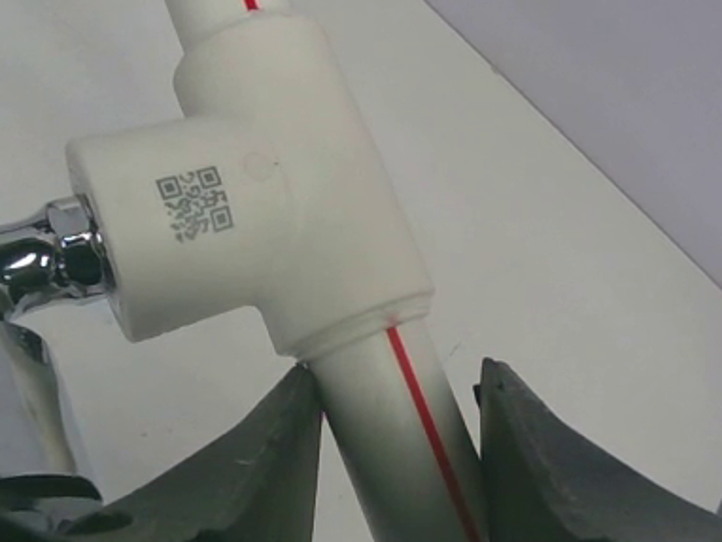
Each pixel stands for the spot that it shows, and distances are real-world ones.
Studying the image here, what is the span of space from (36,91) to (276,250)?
1.505 feet

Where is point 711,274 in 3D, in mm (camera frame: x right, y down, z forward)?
(353, 4, 719)

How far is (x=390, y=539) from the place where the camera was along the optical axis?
0.449ft

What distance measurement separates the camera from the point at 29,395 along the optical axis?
0.400 ft

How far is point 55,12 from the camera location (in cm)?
55.3

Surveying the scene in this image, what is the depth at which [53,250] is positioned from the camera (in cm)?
13.8

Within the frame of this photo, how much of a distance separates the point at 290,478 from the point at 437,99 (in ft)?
1.939

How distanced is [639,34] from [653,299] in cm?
24.4

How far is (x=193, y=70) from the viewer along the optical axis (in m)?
0.148

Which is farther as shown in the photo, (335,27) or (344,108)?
(335,27)

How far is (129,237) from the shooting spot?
0.134m

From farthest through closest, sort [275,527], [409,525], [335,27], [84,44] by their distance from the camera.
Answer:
1. [335,27]
2. [84,44]
3. [409,525]
4. [275,527]

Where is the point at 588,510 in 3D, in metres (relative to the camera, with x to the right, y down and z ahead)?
(0.024, 0.025, 0.075)

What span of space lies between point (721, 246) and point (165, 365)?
0.520 metres

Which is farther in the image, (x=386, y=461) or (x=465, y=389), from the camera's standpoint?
(x=465, y=389)

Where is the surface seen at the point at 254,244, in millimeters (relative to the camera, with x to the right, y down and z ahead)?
(-20, -5, 139)

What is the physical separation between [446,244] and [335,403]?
486 millimetres

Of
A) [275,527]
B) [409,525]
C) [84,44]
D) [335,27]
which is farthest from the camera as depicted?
[335,27]

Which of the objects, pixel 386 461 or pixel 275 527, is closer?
pixel 275 527

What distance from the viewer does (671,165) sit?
658mm

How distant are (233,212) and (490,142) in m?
0.559

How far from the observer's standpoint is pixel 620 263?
0.682 m

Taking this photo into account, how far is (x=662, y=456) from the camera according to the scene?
0.632 metres
